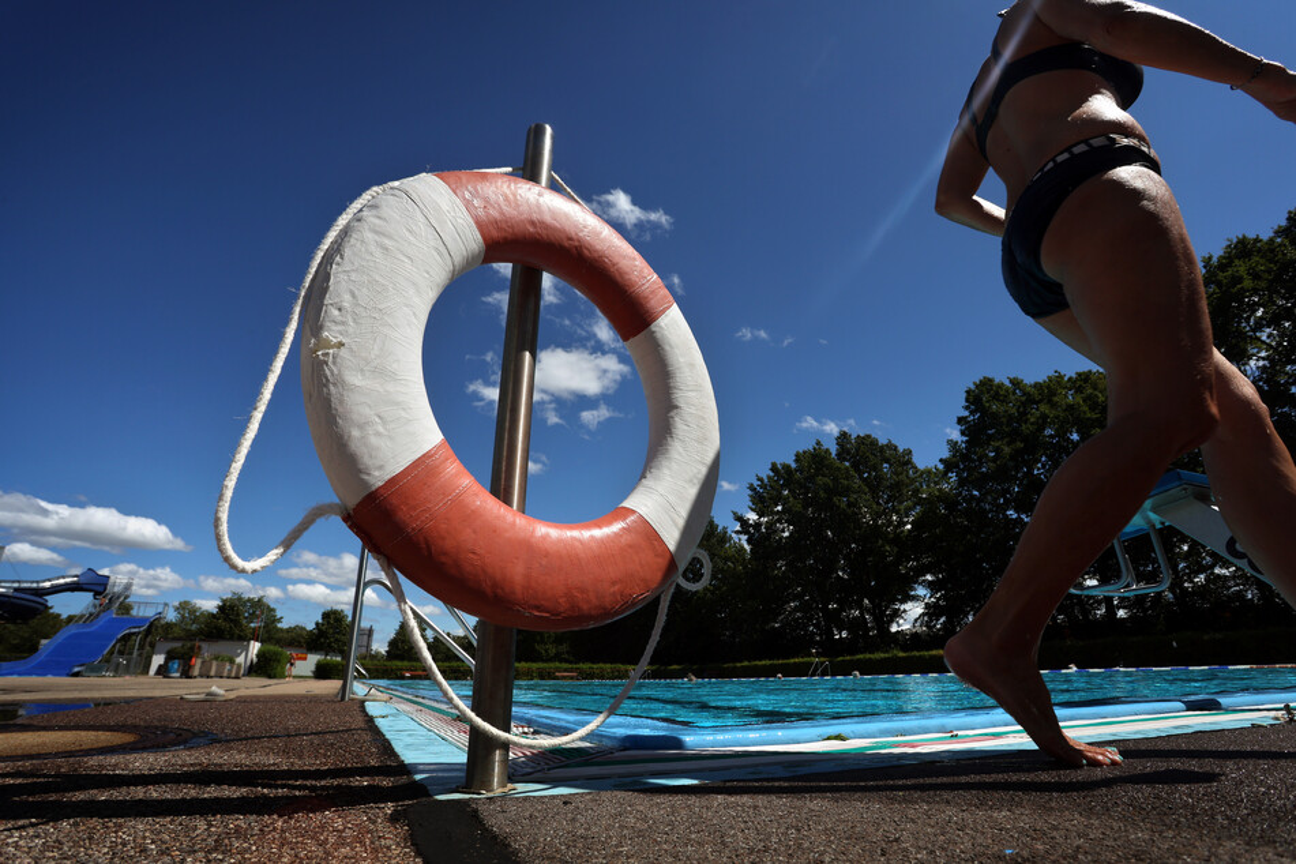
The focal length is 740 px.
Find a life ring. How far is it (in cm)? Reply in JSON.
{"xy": [416, 450], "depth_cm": 104.8}
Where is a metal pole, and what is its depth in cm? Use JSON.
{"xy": [507, 488], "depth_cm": 119.5}
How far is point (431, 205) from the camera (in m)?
1.174
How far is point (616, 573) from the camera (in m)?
1.144
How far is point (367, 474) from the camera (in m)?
1.016
